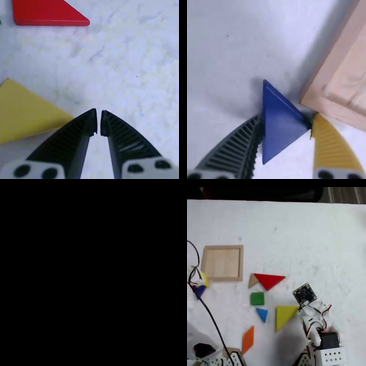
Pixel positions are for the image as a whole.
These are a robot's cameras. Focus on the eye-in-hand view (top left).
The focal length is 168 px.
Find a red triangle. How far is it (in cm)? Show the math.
Position in the image: (44, 11)
Endpoints: (13, 12), (80, 13)
Size in the image = sqrt((80 - 13)^2 + (13 - 12)^2) = 67 px
Physical size: about 6.0 cm
Depth = focal length * physical size / size in the image = 168 * 6.0 / 67 = 15.0 cm
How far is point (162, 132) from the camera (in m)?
0.171
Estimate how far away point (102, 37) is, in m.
0.176
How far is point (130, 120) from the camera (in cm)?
16.4
